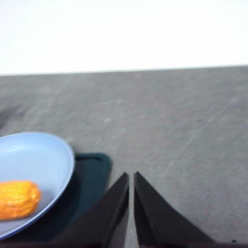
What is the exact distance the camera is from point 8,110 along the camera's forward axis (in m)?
0.559

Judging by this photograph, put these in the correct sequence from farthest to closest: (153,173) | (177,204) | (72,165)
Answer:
(153,173) → (72,165) → (177,204)

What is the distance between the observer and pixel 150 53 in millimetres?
680

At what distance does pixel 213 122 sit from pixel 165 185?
19.1 centimetres

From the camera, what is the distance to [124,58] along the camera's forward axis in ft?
2.278

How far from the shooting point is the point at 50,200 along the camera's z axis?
1.033 ft

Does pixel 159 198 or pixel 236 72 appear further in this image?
pixel 236 72

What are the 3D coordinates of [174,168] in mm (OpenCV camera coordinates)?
(78, 69, 356)

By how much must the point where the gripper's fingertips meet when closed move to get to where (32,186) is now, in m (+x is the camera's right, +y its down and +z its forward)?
(-0.115, 0.047, 0.163)

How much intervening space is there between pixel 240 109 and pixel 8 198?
0.445 metres

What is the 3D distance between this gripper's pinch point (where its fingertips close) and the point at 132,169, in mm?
243

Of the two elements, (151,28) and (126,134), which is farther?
(151,28)

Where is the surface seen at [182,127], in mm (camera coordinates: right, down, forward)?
(112, 7, 445)

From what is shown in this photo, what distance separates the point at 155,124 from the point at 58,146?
191 mm

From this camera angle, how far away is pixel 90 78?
2.260 ft

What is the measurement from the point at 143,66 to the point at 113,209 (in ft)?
2.152

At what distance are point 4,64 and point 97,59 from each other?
0.964 feet

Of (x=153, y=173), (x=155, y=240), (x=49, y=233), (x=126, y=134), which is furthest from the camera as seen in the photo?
(x=126, y=134)

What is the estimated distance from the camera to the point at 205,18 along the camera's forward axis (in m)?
0.618

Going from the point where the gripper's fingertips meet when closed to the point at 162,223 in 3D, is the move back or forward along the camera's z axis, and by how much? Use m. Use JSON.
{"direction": "back", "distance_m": 0.049}

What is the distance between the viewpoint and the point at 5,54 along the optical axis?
2.359 ft

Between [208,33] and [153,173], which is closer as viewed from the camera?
[153,173]

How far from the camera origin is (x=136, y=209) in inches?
3.97

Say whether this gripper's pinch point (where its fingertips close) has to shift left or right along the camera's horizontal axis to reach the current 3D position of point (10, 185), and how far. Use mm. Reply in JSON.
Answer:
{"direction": "left", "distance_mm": 141}

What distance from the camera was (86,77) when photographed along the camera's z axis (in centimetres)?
69.9

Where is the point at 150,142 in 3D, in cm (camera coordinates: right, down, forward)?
(4.7, 3.3, 41.6)

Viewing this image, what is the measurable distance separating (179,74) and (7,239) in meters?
0.563
